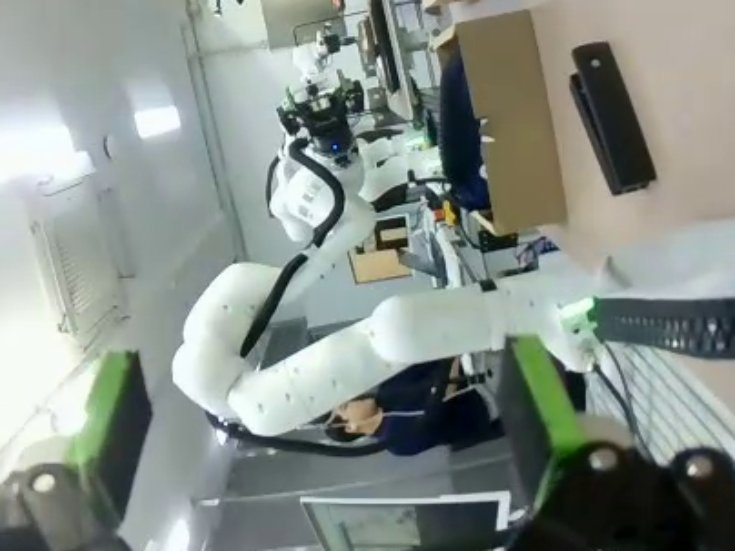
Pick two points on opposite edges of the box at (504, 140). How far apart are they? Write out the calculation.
Physical size ≈ 23.5 cm
Opposite edges: (479, 20), (523, 230)
Size in the image = √((523 − 479)² + (230 − 20)²) = 215 px
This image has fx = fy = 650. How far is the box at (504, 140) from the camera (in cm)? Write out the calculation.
Distance from the camera = focal length × physical size ÷ size in the image = 650 × 23.5 ÷ 215 = 71.0 cm
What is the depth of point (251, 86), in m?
6.106
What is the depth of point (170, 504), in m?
3.290
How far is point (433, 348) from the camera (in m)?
0.944
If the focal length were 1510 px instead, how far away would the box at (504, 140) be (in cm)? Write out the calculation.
Distance from the camera = focal length × physical size ÷ size in the image = 1510 × 23.5 ÷ 215 = 165.0 cm
